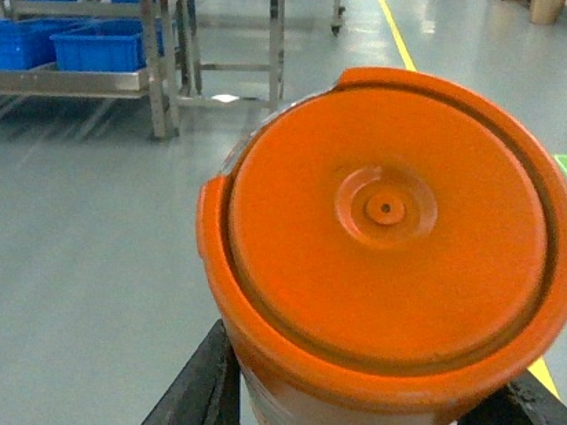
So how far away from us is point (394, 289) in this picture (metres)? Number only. 0.063
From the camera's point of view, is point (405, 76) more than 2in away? Yes.
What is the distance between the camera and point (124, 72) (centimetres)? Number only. 221.7
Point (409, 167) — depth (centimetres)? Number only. 6.8
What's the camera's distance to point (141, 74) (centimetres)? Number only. 225.2
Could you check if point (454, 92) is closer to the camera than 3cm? No.
